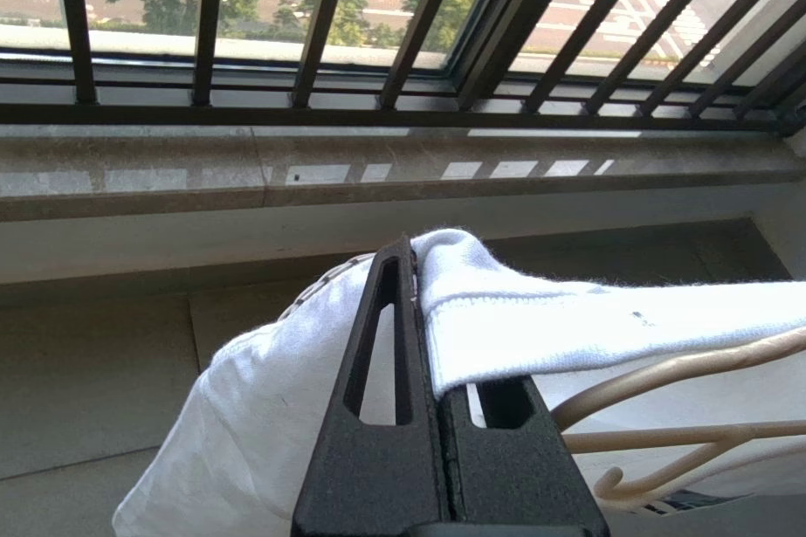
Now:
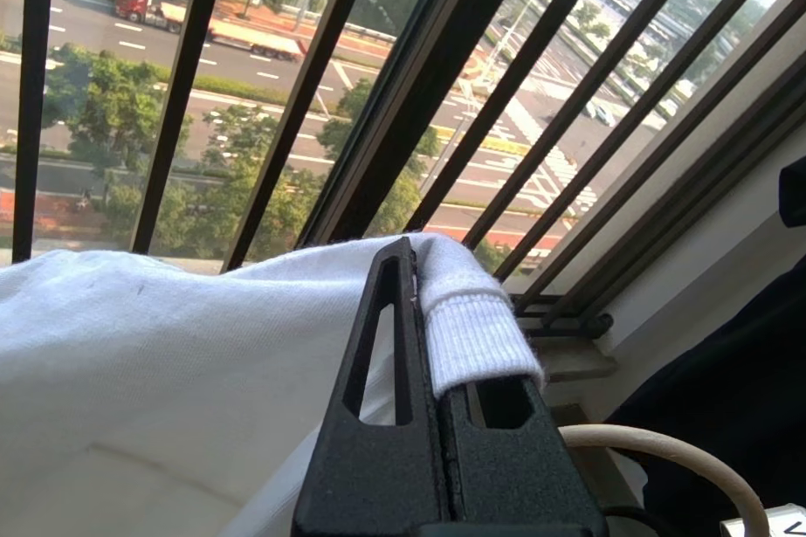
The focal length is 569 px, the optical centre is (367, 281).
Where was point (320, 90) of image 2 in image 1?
out of view
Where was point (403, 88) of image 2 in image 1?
out of view
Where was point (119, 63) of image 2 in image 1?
out of view
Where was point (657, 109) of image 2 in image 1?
out of view
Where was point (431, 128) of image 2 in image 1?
out of view
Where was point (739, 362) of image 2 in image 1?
out of view
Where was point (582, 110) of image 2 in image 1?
out of view
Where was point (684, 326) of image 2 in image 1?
out of view
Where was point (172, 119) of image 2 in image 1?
out of view
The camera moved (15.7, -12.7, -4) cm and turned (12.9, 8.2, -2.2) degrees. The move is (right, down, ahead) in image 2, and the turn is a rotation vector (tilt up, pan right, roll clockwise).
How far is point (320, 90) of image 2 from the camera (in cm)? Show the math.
Same point in image 1: out of view, so can't triangulate
Depth ≈ 69.6 cm
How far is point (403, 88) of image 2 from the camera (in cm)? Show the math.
Same point in image 1: out of view, so can't triangulate
Depth ≈ 71.6 cm
